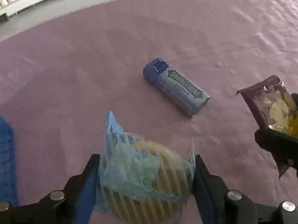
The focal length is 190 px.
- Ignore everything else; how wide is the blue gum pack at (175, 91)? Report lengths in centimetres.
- ~3.1 centimeters
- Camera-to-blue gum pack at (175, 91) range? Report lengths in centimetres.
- ~20.2 centimeters
